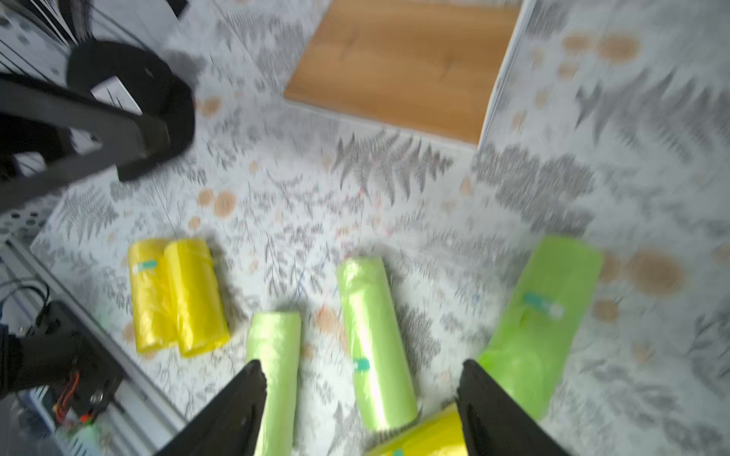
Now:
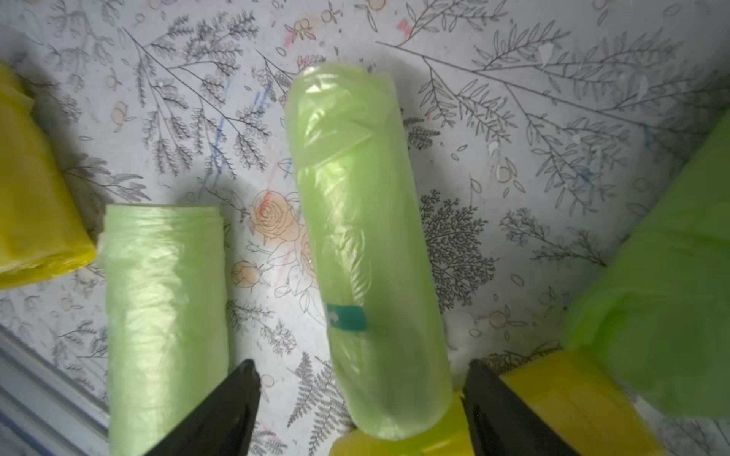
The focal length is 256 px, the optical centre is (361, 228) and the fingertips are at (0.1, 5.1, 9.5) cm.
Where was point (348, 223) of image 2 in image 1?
[363, 320]
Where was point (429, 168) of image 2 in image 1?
[402, 293]
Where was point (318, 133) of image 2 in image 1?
[350, 284]
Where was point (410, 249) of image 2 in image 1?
[391, 334]
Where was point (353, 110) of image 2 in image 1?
[363, 275]
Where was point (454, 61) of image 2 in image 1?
[410, 246]
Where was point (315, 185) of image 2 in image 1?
[349, 303]
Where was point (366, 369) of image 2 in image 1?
[372, 395]
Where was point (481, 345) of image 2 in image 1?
[438, 394]
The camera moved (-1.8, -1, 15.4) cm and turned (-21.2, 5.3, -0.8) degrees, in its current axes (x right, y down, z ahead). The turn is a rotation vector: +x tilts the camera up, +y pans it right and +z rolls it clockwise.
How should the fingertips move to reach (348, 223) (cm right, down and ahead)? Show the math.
Match in image 1: (363, 320)
Lens distortion: small
Without the rotation = (363, 320) rotated by (21.2, -5.3, 0.8) degrees = (339, 222)
Disparity in x = 339 − 348 = -9 px, too small to triangulate
Estimated depth ≈ 10.1 cm
Right of the camera = (x − centre x) × depth ÷ focal length = (348 − 361) × 10.1 ÷ 256 = -0.5 cm
Down from the camera = (y − centre y) × depth ÷ focal length = (223 − 228) × 10.1 ÷ 256 = -0.2 cm
Offset = (right, down, depth) − fingertips = (-0.5, -0.2, 10.1) − (0.1, 5.1, 9.5) = (-0.6, -5.3, 0.6) cm
Is that point where the fingertips would close? no
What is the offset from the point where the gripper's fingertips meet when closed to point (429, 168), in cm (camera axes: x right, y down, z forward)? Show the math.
Match in image 1: (402, 293)
Lens distortion: small
Without the rotation = (402, 293) rotated by (21.2, -5.3, 0.8) degrees = (377, 197)
Disparity in x = 377 − 429 = -52 px
Pixels from centre = 377 − 361 = 16 px
Depth = (focal length × move right − pixels from centre × move ahead) ÷ disparity = (256 × (-1.8) − 16 × 15.4) ÷ (-52) = (-460.8 − 246.4) ÷ (-52) = -707.2 ÷ (-52) = 13.6 cm
Right of the camera ≈ 3.6 cm
Down from the camera ≈ -2.9 cm
Offset = (right, down, depth) − fingertips = (3.6, -2.9, 13.6) − (0.1, 5.1, 9.5) = (3.5, -8.0, 4.1) cm
Is that point where the fingertips would close? no
